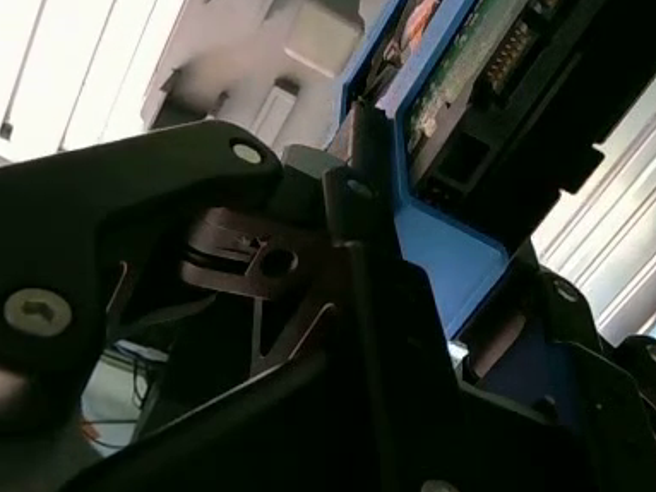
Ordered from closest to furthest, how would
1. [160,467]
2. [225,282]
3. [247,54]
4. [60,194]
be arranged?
[160,467] < [60,194] < [225,282] < [247,54]

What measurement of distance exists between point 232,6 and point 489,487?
40.6 centimetres

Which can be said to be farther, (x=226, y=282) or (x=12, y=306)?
(x=226, y=282)

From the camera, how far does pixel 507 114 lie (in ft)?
0.397

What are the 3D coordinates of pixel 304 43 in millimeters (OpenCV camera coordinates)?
(-10, -91, 303)

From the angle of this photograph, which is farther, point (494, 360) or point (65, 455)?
point (494, 360)

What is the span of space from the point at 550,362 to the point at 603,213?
43.7cm

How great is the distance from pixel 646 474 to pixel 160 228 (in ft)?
0.233

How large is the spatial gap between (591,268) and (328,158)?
0.452 metres

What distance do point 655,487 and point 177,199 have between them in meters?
0.072

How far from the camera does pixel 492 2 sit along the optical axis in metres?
0.132

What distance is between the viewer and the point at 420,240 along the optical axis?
12.7 centimetres

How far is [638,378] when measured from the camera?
0.113m

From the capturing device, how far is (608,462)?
82 millimetres

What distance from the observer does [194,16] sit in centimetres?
43.6

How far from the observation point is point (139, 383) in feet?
4.795

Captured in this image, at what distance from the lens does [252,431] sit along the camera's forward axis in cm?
7.2

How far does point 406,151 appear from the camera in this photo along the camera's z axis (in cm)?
14.1

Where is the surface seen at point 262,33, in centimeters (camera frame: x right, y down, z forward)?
(-4.1, -13.7, 43.6)

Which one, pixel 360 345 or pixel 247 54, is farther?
pixel 247 54

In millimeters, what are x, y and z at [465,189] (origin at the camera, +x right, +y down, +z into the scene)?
(26, -11, 128)

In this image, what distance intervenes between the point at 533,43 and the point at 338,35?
196 millimetres

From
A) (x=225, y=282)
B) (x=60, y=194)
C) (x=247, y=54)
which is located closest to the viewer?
(x=60, y=194)
